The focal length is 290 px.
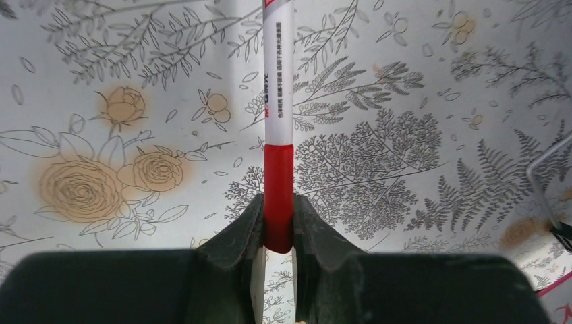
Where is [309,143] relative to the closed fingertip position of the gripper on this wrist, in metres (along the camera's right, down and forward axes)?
(0.016, -0.032, 0.028)

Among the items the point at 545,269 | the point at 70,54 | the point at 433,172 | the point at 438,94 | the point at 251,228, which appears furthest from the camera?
the point at 545,269

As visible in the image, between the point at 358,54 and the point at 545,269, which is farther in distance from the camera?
the point at 545,269

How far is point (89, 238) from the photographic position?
0.567 feet

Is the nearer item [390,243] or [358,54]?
[358,54]

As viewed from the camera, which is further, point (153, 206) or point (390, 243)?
point (390, 243)

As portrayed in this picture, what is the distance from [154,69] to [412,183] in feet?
0.602

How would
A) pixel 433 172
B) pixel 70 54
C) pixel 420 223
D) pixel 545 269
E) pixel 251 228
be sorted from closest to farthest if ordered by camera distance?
1. pixel 251 228
2. pixel 70 54
3. pixel 433 172
4. pixel 420 223
5. pixel 545 269

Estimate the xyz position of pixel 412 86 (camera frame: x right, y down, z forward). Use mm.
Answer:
(76, -47, 174)

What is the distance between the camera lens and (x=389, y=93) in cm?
17.3

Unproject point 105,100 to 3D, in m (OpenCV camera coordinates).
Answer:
(-0.088, -0.031, 0.139)

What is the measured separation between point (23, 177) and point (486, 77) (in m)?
0.273

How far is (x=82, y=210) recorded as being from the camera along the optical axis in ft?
0.536

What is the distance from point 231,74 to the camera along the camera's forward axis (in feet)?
0.481

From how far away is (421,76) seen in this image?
0.567 ft

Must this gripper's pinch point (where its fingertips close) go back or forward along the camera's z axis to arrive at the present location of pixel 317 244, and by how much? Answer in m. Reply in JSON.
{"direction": "back", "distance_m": 0.067}

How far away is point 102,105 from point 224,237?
10.2cm

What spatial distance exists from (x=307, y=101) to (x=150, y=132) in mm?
87

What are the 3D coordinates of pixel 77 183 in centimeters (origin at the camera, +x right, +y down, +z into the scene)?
(-11.3, 1.0, 15.5)

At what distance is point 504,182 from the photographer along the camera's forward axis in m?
0.240

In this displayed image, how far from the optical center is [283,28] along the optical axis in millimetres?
91

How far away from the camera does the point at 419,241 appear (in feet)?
0.821

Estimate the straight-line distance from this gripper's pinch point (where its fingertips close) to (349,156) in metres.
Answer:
0.063

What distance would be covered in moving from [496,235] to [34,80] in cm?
36.2

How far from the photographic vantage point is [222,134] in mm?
161

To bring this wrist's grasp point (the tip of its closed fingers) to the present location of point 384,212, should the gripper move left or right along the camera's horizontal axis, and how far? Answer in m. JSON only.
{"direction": "right", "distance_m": 0.077}

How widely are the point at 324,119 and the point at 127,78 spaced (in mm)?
105
